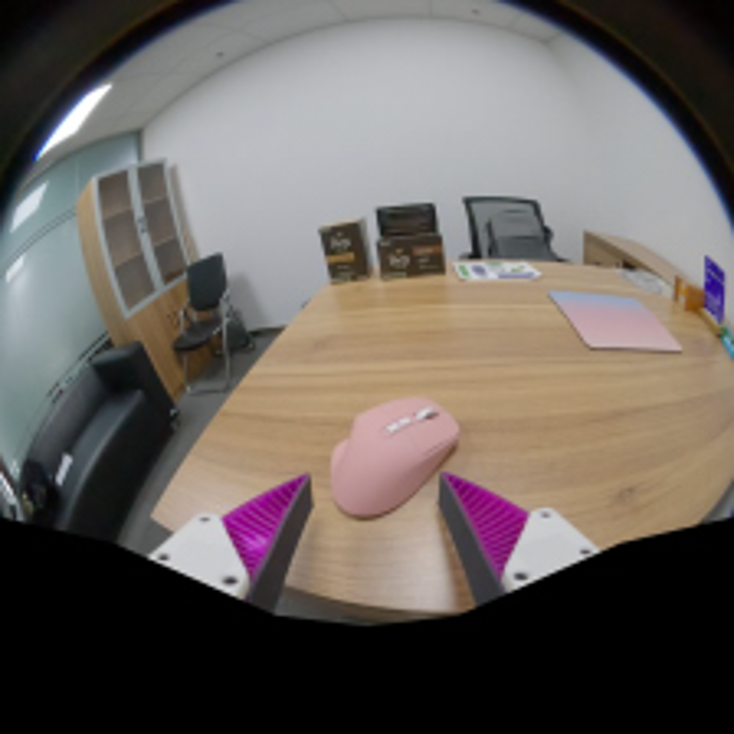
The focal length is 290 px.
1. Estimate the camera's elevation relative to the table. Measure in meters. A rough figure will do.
around 0.21 m
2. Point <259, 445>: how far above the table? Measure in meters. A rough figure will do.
around 0.00 m
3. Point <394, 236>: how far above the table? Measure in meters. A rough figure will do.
around 0.10 m
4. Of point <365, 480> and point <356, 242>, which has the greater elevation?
point <356, 242>
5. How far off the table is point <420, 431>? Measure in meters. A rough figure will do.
around 0.03 m
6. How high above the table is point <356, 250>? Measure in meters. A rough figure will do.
around 0.07 m
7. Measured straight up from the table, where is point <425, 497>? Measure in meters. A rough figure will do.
around 0.00 m
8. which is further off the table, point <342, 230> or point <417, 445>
point <342, 230>
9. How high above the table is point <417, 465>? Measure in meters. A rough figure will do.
around 0.02 m
